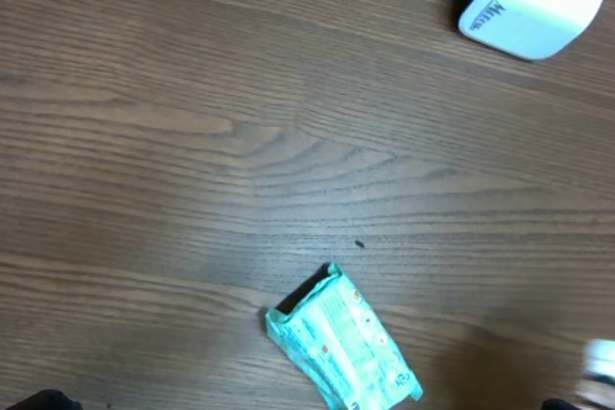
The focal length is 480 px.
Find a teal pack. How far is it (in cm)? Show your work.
Position in the image: (325, 329)
Endpoints: (307, 375), (383, 326)
Size in the image = √((383 - 307)² + (375 - 326)²) = 90 px
Actual size ≈ 6.6 cm
Depth = focal length × actual size / size in the image = 480 × 6.6 / 90 = 35.2 cm
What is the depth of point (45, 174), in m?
0.329
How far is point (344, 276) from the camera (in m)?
0.347
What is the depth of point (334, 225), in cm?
37.0
